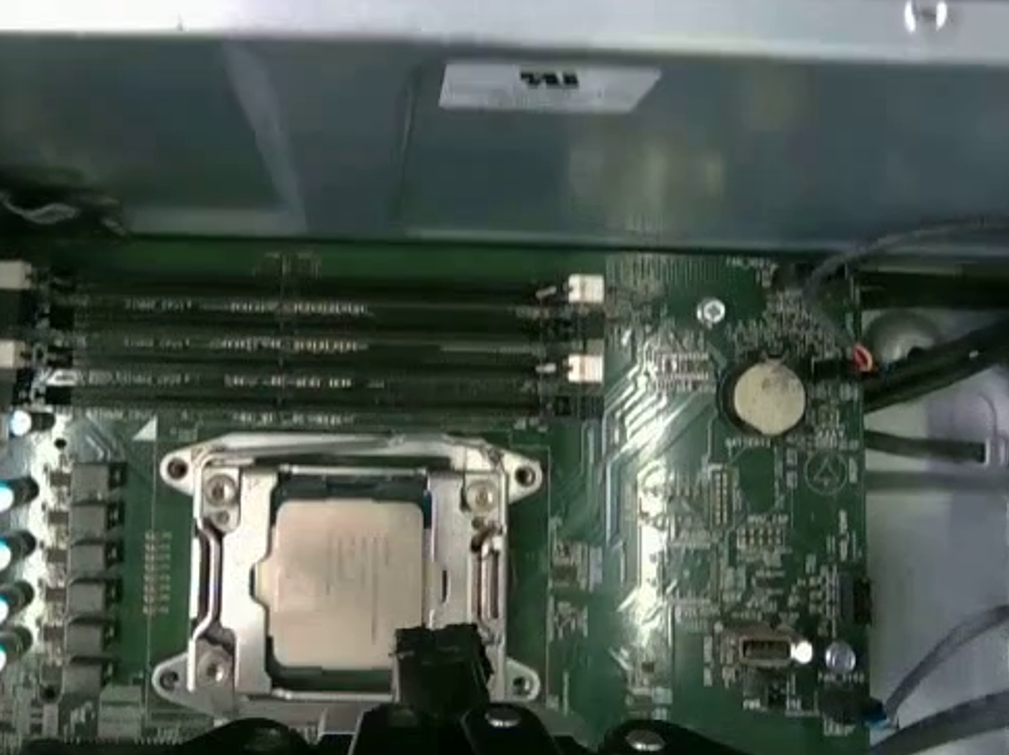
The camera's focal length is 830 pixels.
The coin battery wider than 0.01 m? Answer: Yes.
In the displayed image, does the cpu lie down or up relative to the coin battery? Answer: Down.
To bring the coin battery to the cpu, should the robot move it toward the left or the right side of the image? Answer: Left.
